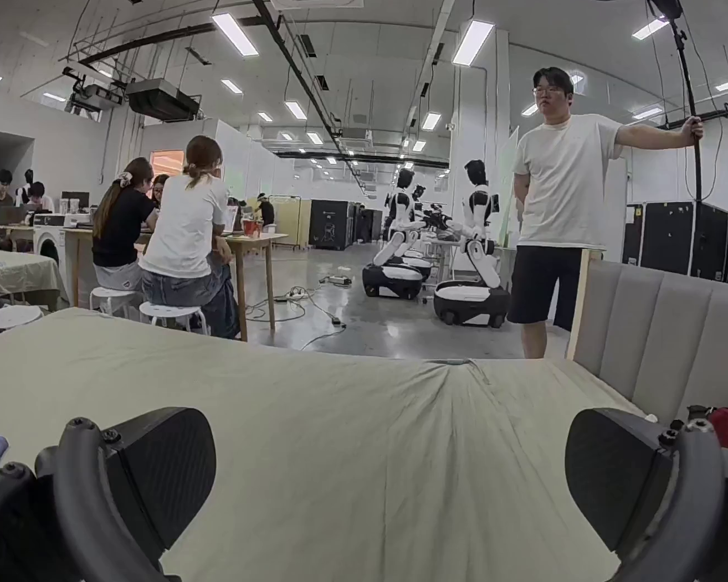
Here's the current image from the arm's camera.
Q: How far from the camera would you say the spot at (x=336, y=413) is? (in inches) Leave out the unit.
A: 25.6
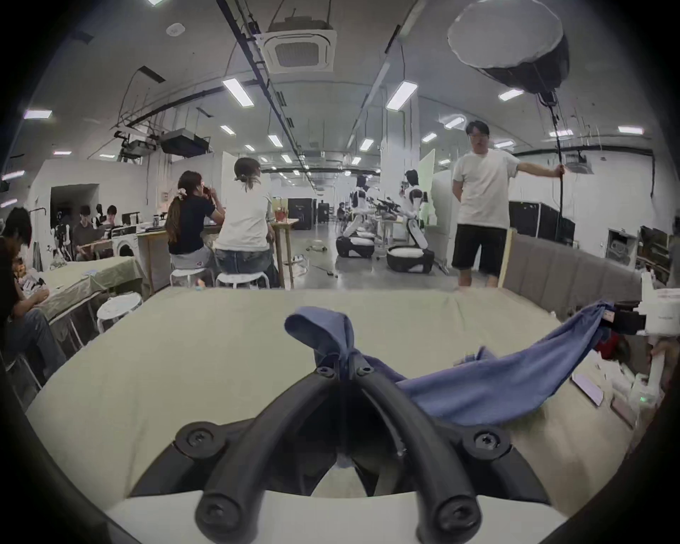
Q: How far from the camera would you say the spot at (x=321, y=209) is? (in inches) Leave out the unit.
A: 290.8
